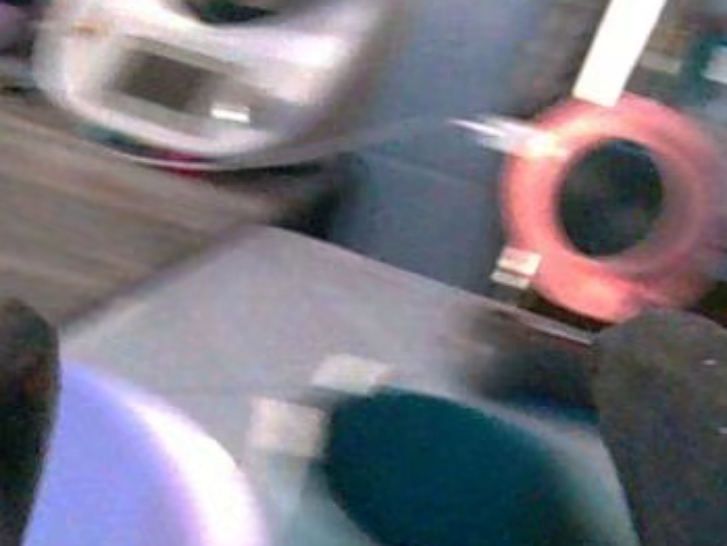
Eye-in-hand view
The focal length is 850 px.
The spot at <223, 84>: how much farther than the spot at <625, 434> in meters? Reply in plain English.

Taking the spot at <625, 434> as the reference, the spot at <223, 84> is farther away by 0.718 m.

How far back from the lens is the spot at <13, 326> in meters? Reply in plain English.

The spot at <13, 326> is at a depth of 0.087 m.

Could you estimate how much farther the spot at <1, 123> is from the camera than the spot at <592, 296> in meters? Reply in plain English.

Along the optical axis, the spot at <1, 123> is offset behind the spot at <592, 296> by 0.141 m.

